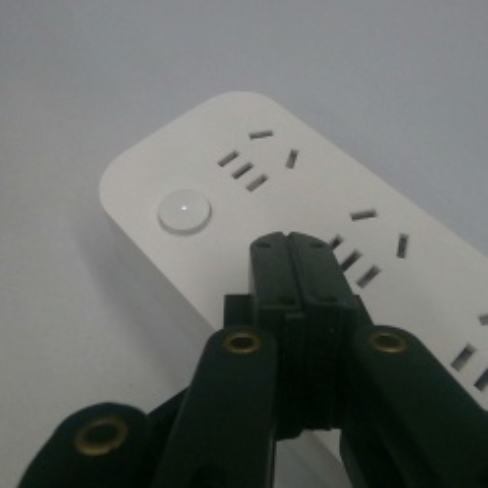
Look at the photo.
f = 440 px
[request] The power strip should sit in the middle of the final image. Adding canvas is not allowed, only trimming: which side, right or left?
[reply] left
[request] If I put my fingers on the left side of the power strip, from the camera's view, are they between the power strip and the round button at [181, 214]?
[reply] yes
